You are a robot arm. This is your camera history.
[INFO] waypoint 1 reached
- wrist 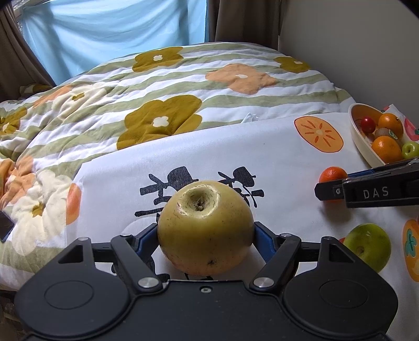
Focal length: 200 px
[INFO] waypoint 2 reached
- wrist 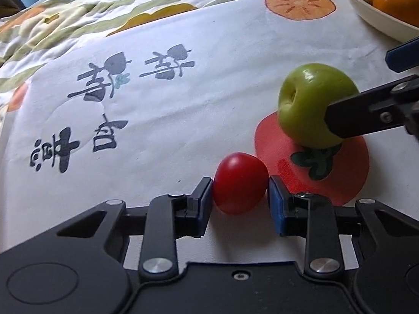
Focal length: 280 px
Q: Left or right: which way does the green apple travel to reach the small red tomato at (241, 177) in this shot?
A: Left
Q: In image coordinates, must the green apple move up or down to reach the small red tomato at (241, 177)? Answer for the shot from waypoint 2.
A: Down
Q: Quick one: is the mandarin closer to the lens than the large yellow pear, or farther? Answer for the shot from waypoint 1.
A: Farther
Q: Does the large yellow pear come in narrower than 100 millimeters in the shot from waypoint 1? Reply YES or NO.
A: YES
